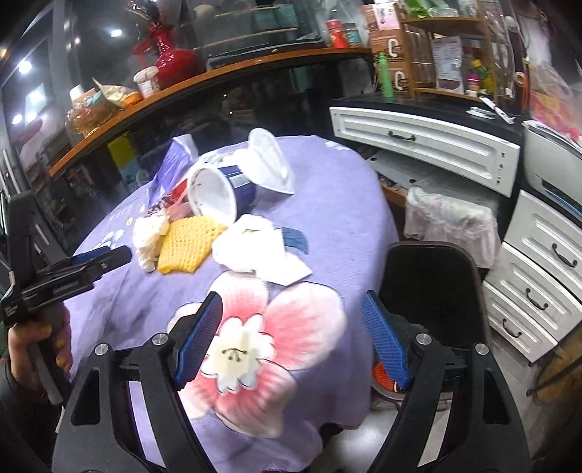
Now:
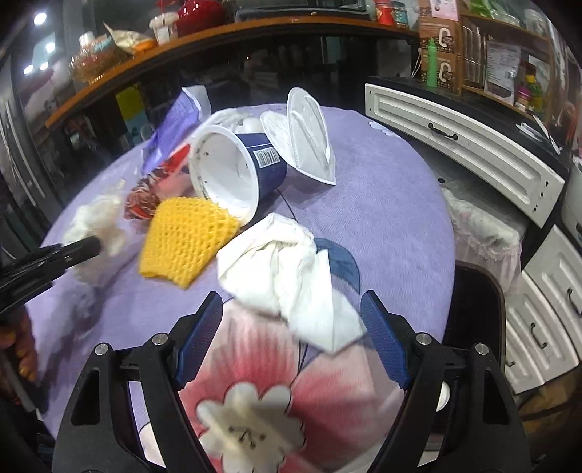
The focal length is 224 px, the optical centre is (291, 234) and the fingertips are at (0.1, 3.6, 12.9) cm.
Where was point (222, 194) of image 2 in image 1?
[212, 211]
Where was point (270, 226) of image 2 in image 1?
[243, 222]
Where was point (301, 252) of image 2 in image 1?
[265, 233]
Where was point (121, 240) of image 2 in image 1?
[144, 251]
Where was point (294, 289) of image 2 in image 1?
[260, 254]
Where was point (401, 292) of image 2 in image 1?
[335, 248]
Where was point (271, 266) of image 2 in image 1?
[246, 245]
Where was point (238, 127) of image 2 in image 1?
[220, 163]
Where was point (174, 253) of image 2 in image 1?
[182, 252]
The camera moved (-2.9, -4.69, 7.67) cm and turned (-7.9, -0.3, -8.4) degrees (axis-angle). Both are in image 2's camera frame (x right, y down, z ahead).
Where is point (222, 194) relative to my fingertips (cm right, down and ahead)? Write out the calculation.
Same point in image 1: (212, 211)
Lens distortion: small
With the camera's turn undone = (212, 211) rotated by (7.9, 0.3, 8.4) degrees = (218, 168)
Shift in y = 168 - 194 = -26 px
Pixels from centre = 168 - 234 = -66 px
Depth = (focal length * move down - pixels from centre * move ahead) / shift = (224 * (-4.69) - (-66) * 7.67) / (-26) = (-1050.56 - (-506.22)) / (-26) = -544.34 / (-26) = 20.9 cm
Right of the camera ≈ -6.8 cm
Down from the camera ≈ -3.9 cm
From the fingertips = (right, down, depth) - fingertips = (-6.8, -3.9, 20.9) - (0.1, 3.6, 12.9) = (-6.9, -7.5, 8.0) cm
Would closing now pinch that exact spot? no
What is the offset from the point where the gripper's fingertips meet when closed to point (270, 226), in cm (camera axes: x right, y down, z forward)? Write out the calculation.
Same point in image 1: (243, 222)
Lens distortion: small
With the camera's turn undone = (243, 222) rotated by (7.9, 0.3, 8.4) degrees = (248, 184)
Shift in y = 184 - 226 = -42 px
Pixels from centre = 184 - 234 = -50 px
Depth = (focal length * move down - pixels from centre * move ahead) / shift = (224 * (-4.69) - (-50) * 7.67) / (-42) = (-1050.56 - (-383.5)) / (-42) = -667.06 / (-42) = 15.9 cm
Right of the camera = (x - centre x) * depth / focal length = (270 - 291) * 15.9 / 224 = -1.5 cm
Down from the camera = (y - centre y) * depth / focal length = (226 - 234) * 15.9 / 224 = -0.6 cm
From the fingertips = (right, down, depth) - fingertips = (-1.5, -0.6, 15.9) - (0.1, 3.6, 12.9) = (-1.6, -4.2, 3.0) cm
Would closing now pinch that exact spot? no
